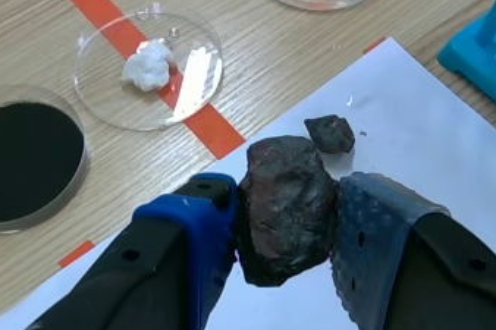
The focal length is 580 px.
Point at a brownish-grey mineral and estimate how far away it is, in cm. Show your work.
Position in the image: (285, 191)
Edge pixels: (287, 137), (287, 279)
Size in pixels = 279 - 137 = 142 px
Actual size ≈ 3.6 cm
Depth = focal length · actual size / size in pixels = 580 · 3.6 / 142 = 14.7 cm
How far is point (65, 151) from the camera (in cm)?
31.7
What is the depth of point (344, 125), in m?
0.310
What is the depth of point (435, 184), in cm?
30.8
